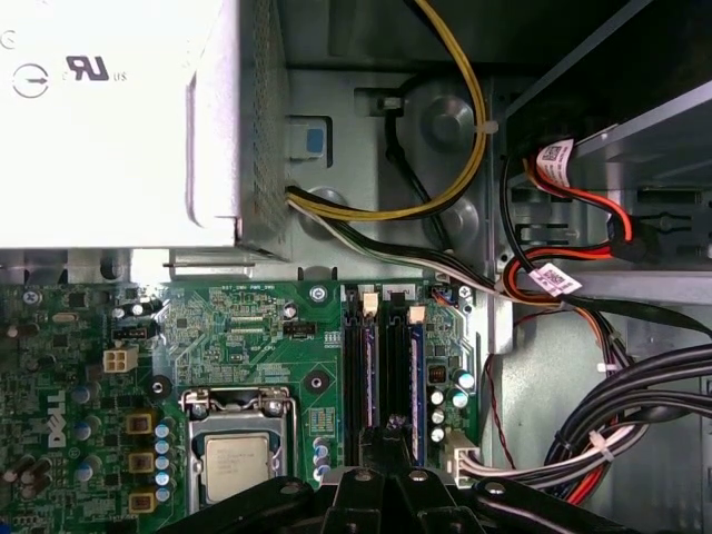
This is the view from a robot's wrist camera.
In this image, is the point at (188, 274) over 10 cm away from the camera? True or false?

true

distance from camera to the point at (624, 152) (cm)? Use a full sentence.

Along the camera's viewing axis, the point at (624, 152) is 16.0 cm out.

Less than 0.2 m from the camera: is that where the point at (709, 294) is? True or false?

true

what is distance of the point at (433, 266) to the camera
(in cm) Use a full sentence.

Relative to the camera, the point at (433, 266) sits at a depth of 21.4 cm.

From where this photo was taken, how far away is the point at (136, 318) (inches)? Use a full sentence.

Looking through the camera, the point at (136, 318) is about 8.1 in away.

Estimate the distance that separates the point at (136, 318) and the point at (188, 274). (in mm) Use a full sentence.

The distance separating the point at (136, 318) and the point at (188, 274) is roughly 31 mm.

